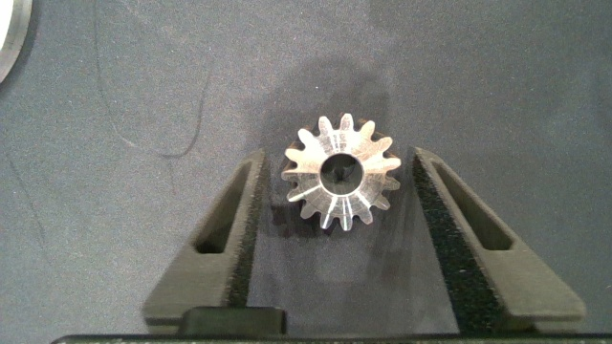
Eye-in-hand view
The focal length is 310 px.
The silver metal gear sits twelve centimetres from the camera.
